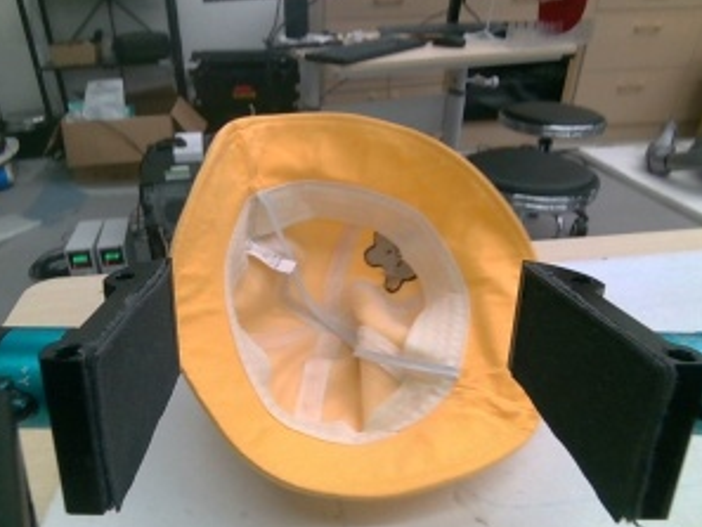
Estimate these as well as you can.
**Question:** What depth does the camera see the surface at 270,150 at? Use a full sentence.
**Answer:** Looking through the camera, the surface at 270,150 is about 31.2 centimeters away.

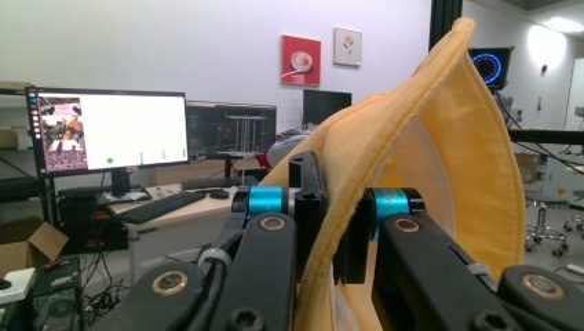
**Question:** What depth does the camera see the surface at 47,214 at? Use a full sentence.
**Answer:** Looking through the camera, the surface at 47,214 is about 216.9 centimeters away.

